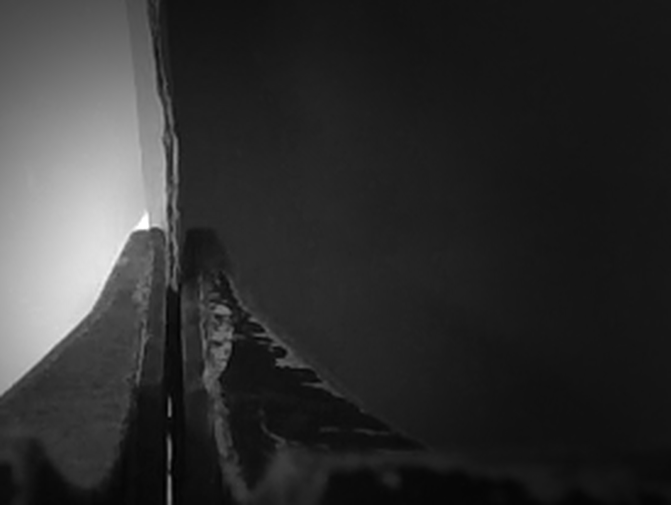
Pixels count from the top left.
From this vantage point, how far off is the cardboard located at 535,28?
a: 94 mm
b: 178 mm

b

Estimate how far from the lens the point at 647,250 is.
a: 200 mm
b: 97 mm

a

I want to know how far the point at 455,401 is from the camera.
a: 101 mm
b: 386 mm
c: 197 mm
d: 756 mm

c

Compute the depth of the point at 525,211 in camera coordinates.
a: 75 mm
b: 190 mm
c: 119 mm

b

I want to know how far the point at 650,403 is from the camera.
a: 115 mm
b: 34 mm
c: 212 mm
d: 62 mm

c

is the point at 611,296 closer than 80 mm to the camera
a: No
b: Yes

a

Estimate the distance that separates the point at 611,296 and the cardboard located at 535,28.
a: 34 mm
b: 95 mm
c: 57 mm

c

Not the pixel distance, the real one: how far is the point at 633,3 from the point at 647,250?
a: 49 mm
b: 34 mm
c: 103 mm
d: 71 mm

a

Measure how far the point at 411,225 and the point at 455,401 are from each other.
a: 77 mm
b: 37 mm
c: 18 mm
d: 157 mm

b

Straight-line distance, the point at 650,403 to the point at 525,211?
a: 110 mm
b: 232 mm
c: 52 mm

c

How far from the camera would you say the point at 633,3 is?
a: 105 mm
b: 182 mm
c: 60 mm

b

